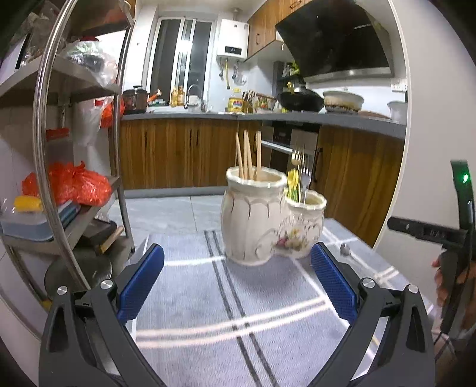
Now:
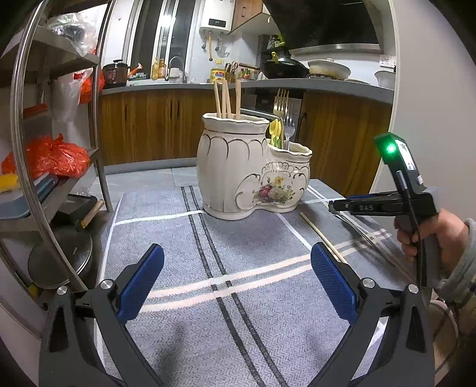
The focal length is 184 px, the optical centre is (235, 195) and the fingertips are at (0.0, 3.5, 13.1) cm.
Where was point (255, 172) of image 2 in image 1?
[274, 227]
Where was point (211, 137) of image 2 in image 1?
[234, 197]
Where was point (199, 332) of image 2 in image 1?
[221, 363]
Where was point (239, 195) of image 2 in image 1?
[259, 248]
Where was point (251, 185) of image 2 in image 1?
[270, 238]
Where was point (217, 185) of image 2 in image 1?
[239, 239]
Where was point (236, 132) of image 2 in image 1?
[257, 193]
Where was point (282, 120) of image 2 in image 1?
[299, 170]
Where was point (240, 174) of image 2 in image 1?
[260, 231]
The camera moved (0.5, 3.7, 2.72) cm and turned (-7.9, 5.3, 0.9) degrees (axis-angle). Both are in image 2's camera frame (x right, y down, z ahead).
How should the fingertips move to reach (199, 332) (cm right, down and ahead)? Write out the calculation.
Match in image 1: (221, 363)
Lens distortion: too large to triangulate
Depth by eye ≈ 11.3 cm
Right of the camera ≈ -2.8 cm
Down from the camera ≈ 10.8 cm
From the fingertips = (right, down, depth) - fingertips = (-2.8, 10.8, 11.3) - (0.0, 3.5, 13.1) = (-2.8, 7.3, -1.8) cm
Would the fingertips close on that exact spot? no
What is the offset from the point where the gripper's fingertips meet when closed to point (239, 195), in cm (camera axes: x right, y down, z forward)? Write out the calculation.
Match in image 1: (259, 248)
Lens distortion: too large to triangulate
Depth by eye ≈ 22.3 cm
Right of the camera = (x - centre x) * depth / focal length = (239 - 235) * 22.3 / 184 = 0.5 cm
Down from the camera = (y - centre y) * depth / focal length = (195 - 195) * 22.3 / 184 = 0.0 cm
From the fingertips = (right, down, depth) - fingertips = (0.5, 0.0, 22.3) - (0.0, 3.5, 13.1) = (0.5, -3.5, 9.2) cm
Would the fingertips close on that exact spot? no
